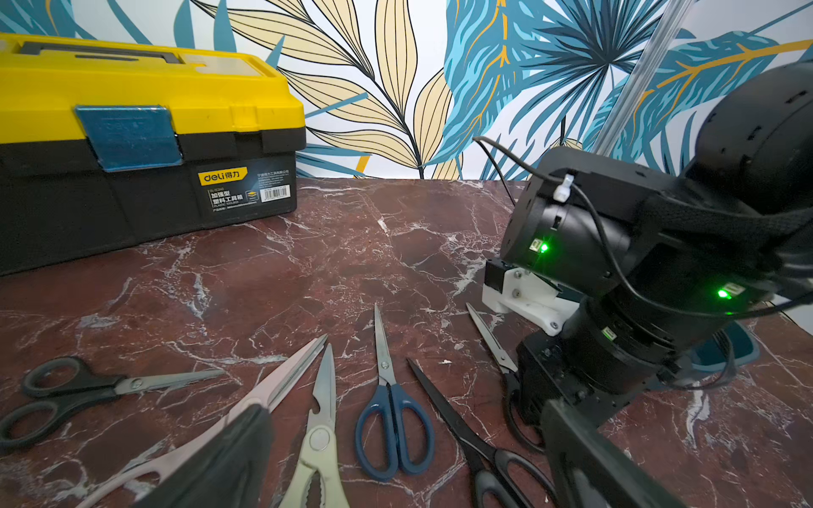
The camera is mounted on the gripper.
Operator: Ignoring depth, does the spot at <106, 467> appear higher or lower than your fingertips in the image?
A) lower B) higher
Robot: A
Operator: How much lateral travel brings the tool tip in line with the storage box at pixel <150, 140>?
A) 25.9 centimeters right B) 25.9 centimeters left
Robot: B
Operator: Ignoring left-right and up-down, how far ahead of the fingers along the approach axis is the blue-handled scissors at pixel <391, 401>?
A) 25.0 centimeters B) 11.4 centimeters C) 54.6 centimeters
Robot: B
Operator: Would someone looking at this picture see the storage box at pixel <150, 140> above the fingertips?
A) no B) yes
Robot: B
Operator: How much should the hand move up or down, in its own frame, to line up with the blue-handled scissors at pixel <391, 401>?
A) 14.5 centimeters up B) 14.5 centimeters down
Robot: B
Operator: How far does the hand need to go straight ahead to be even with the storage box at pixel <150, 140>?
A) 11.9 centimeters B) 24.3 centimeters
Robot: B
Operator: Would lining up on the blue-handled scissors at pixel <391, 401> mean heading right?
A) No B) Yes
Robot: A
